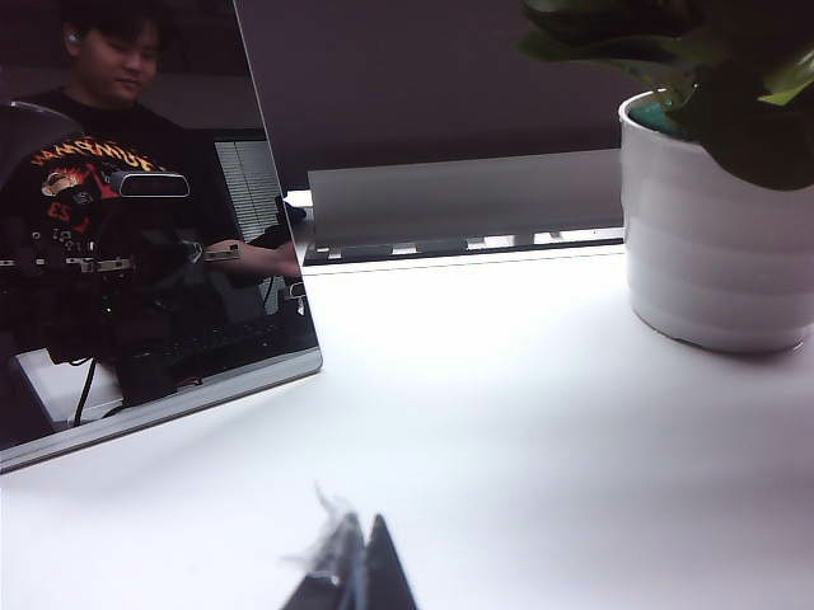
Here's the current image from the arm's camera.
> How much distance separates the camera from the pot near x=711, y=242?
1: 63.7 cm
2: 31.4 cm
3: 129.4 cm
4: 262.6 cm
2
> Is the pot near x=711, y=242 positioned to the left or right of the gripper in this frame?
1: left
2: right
2
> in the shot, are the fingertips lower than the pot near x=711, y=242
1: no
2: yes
2
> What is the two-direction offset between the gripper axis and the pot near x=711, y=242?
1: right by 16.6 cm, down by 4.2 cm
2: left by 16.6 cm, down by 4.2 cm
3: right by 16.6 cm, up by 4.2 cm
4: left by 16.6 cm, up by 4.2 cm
1
